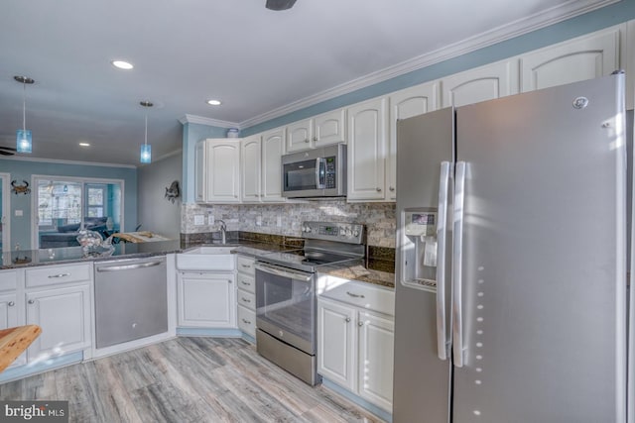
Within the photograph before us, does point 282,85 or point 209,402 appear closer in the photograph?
point 209,402

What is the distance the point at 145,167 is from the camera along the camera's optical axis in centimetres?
835

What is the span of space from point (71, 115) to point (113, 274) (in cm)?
241

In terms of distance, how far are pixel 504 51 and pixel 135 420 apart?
333cm

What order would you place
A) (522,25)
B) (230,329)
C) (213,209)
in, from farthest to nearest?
(213,209) → (230,329) → (522,25)

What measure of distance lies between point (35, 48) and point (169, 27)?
107 cm

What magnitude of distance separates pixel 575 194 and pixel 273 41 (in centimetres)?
193

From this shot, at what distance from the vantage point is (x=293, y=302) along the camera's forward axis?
2471 mm

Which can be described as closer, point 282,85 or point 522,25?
point 522,25

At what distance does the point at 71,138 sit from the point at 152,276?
3792 mm

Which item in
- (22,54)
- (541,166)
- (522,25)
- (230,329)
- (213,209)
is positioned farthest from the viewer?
(213,209)

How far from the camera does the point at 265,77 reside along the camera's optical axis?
9.05ft

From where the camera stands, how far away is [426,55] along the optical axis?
2332mm

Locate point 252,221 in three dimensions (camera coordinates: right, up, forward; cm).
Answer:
(-85, -13, 416)

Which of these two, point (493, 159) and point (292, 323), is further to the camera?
point (292, 323)

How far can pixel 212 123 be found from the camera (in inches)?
161

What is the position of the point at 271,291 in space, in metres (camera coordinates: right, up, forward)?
(-0.40, -0.69, 2.72)

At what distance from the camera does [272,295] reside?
271cm

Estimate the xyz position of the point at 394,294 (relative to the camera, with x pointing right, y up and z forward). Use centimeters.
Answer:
(44, -48, 182)

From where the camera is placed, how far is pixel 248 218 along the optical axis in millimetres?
4227

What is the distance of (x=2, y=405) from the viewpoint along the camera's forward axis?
189 centimetres

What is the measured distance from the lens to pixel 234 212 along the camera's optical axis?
433 centimetres

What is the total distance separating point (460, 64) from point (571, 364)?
1.92 metres
